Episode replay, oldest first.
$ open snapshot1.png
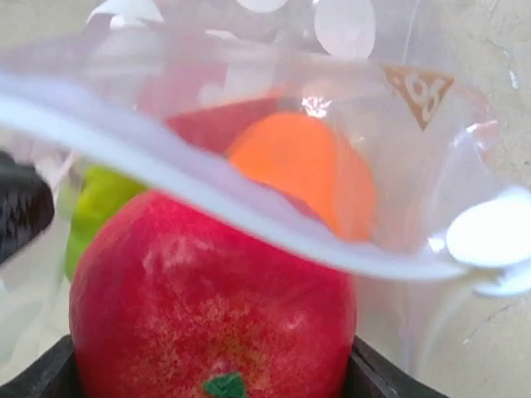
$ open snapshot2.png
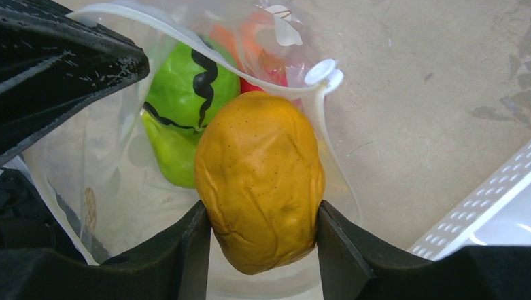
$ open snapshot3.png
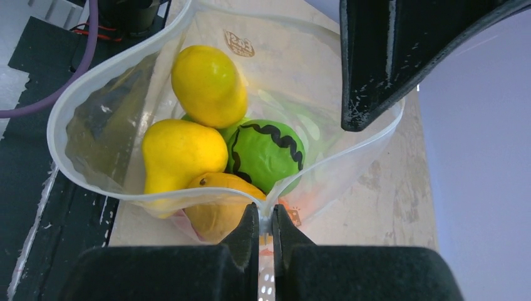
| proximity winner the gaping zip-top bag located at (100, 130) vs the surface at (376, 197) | the gaping zip-top bag located at (100, 130) |
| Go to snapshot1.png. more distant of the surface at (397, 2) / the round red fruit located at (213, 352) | the surface at (397, 2) |
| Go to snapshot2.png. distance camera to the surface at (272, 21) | 0.184 m |
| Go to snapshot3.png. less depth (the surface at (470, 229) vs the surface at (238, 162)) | the surface at (238, 162) |
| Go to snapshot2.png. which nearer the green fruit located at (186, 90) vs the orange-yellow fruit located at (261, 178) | the orange-yellow fruit |
